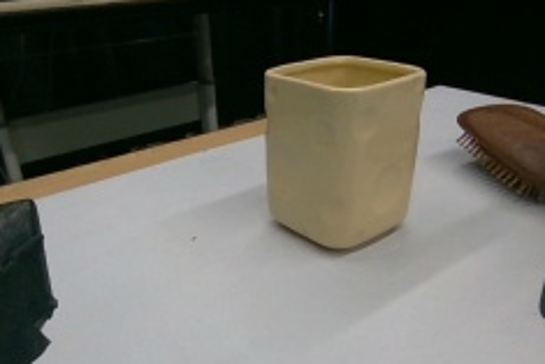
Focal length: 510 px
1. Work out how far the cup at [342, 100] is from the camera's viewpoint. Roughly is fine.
28 centimetres
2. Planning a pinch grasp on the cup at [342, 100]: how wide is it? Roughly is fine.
10 centimetres
